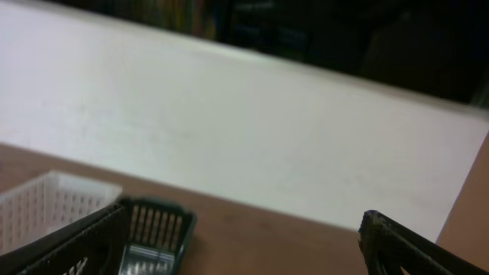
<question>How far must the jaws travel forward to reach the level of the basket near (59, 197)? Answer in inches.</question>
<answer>9.4 inches or so.</answer>
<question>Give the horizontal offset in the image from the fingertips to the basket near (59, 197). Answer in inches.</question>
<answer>Maybe 11.4 inches to the left.</answer>
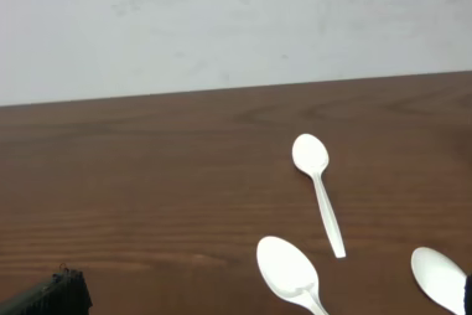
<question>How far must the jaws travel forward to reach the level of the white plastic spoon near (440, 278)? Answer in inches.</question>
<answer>5.8 inches or so.</answer>
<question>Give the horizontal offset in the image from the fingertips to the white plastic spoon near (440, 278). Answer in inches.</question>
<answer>Maybe 4.8 inches to the right.</answer>
